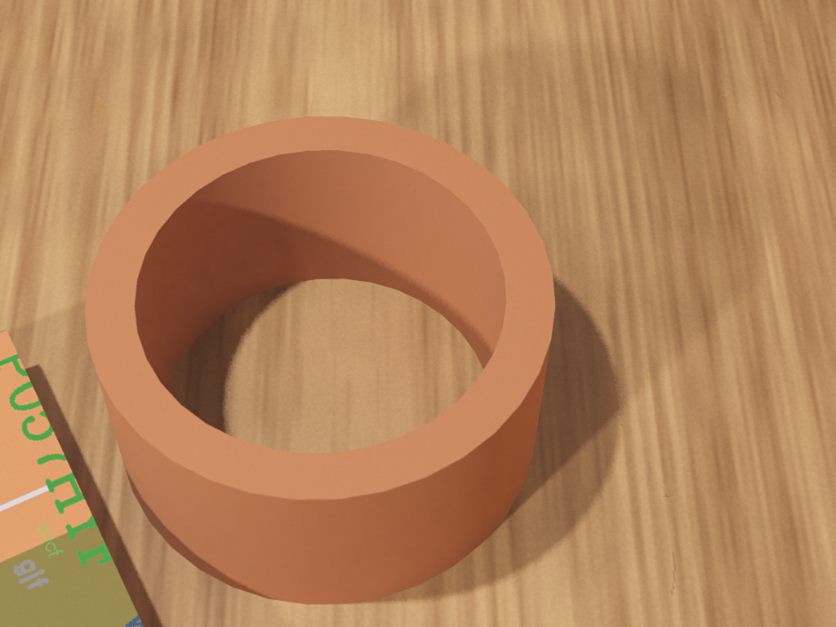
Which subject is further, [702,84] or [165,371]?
[702,84]

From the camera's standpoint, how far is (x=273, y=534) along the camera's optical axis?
295mm

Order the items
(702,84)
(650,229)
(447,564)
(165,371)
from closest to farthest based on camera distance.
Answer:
(447,564) < (165,371) < (650,229) < (702,84)

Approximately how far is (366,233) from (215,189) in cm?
4.2

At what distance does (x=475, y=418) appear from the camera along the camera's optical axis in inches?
11.50

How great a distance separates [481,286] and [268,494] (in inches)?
3.11

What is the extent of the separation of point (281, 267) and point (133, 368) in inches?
2.85

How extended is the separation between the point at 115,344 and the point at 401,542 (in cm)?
7.0

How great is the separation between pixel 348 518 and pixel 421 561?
3.2 cm

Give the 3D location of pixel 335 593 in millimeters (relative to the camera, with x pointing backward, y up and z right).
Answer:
(-316, -59, -17)

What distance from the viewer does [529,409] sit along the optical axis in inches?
12.01

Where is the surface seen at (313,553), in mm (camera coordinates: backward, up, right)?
(-301, -48, -21)

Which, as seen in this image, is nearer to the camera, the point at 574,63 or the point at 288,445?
the point at 288,445

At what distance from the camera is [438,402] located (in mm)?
350

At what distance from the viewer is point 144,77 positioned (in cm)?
40.7

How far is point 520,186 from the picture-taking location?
387mm

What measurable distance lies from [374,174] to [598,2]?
123 mm

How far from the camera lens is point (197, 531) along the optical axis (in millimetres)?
308

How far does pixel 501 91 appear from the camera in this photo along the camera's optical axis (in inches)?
15.98

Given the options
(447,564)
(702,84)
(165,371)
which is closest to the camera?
(447,564)

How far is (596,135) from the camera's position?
39.8cm

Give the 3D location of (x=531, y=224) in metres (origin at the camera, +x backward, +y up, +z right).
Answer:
(-0.319, 0.019, 0.024)
